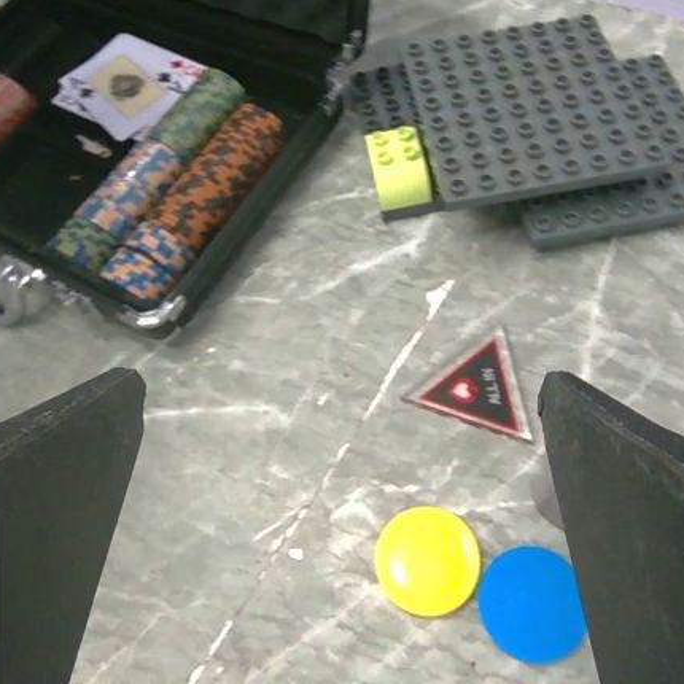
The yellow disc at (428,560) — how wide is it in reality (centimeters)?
5.0 centimeters
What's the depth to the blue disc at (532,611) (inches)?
12.3 inches
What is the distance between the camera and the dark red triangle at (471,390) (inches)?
14.7 inches
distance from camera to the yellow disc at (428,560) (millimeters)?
329 millimeters
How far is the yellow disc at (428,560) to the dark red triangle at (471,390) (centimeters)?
9.1 centimeters
